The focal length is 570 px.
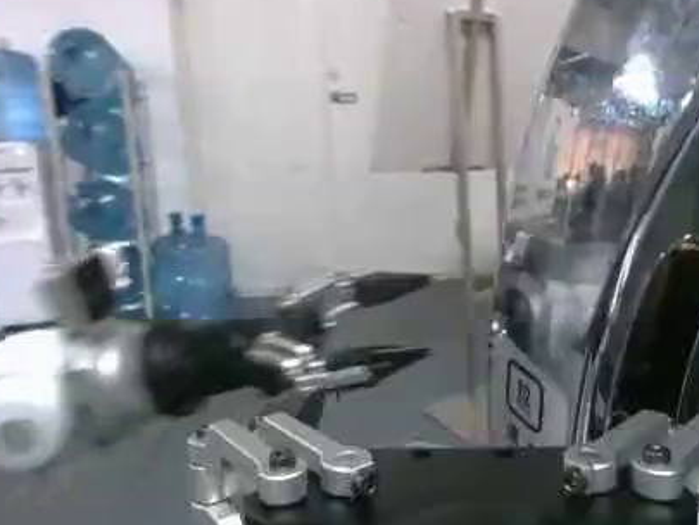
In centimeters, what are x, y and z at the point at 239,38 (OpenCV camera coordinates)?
(-62.5, -128.7, 333.0)

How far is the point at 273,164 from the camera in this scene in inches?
134.10

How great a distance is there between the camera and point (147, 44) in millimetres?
3307

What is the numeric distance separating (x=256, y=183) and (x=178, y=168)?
1.439 feet

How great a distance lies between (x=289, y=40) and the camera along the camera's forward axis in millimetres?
3334

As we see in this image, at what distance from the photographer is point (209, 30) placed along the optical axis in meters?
3.32

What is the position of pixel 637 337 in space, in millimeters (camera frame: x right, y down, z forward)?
(91, 24, 167)

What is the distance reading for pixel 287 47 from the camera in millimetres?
3339

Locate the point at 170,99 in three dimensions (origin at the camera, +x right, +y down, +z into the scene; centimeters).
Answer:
(-100.6, -92.7, 333.8)

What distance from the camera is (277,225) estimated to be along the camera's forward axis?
343.9cm

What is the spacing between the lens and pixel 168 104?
3341 mm

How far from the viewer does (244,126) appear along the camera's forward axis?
11.093 feet

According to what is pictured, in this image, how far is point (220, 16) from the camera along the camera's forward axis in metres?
3.31

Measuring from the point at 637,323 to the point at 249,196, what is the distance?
131.73 inches

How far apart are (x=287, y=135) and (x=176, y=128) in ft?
2.03
